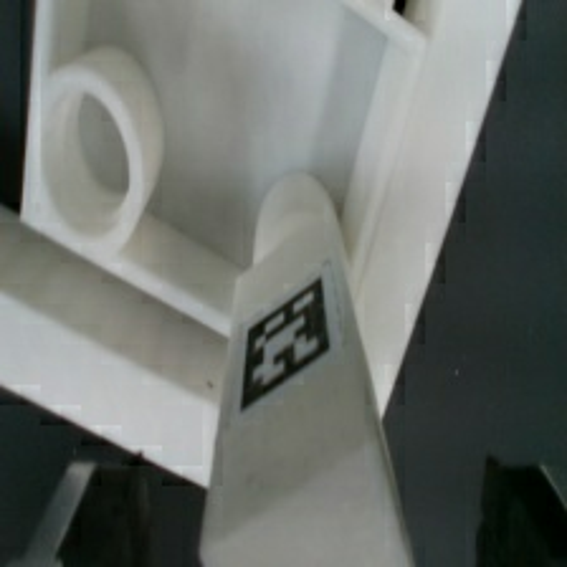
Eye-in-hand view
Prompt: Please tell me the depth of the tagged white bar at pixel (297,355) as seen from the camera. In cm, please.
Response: 8.5 cm.

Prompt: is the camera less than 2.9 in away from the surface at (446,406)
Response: No.

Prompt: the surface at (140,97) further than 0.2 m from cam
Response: No.

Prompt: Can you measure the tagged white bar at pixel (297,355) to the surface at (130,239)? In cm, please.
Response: 7.7 cm.

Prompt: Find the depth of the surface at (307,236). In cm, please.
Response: 11.6 cm.

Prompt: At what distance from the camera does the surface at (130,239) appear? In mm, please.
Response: 135 mm.

